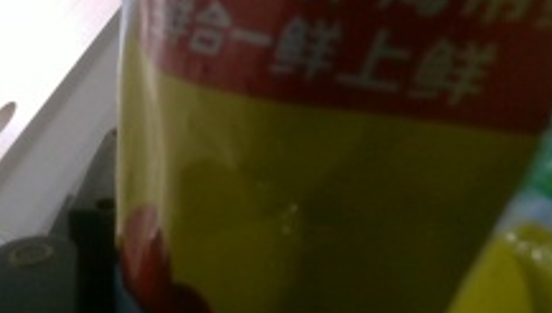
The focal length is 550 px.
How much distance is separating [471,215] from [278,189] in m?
0.019

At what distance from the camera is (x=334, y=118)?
55 millimetres

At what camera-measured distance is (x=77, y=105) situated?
5.232ft

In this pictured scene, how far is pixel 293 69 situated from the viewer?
0.178 ft

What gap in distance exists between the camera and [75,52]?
1.850ft

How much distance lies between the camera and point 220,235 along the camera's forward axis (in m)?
0.061

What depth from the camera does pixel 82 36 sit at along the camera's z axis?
0.555 metres

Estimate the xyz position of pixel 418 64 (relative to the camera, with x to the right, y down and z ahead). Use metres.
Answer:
(0.013, -0.009, 0.053)

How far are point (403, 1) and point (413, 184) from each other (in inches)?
0.69

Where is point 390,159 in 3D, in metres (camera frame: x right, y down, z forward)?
(0.011, 0.000, 0.055)

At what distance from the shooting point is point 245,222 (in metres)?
0.060

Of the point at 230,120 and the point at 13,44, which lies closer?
the point at 230,120

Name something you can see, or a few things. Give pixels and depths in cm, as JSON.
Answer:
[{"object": "yellow pouch", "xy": [354, 136], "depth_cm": 5.5}]

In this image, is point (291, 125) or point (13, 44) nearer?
point (291, 125)

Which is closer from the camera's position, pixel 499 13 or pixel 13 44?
pixel 499 13

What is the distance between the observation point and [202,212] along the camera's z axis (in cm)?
6.1

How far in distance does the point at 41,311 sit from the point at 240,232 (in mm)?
26

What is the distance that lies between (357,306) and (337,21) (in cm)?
2.9
